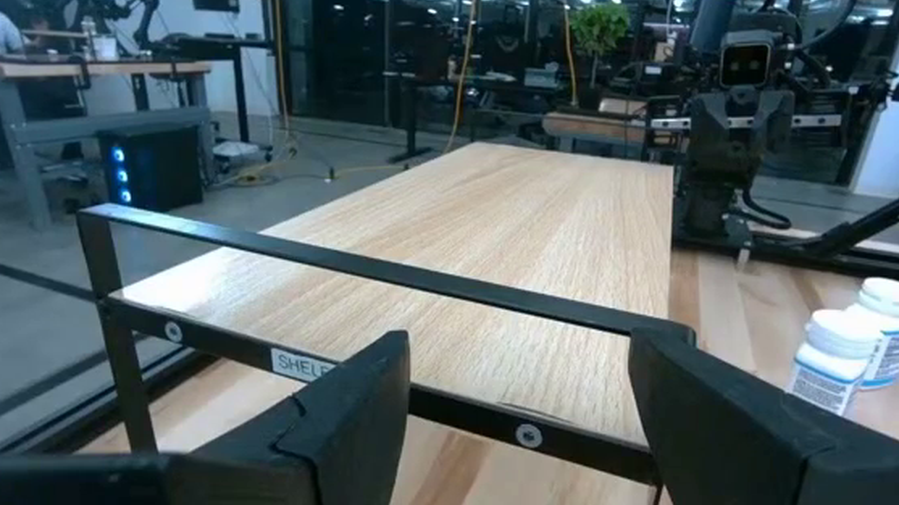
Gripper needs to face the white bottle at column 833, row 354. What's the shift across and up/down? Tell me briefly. About 9.0 inches to the right and 4.6 inches down.
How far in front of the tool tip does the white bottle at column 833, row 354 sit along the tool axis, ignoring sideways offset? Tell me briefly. About 8.1 inches, forward only.
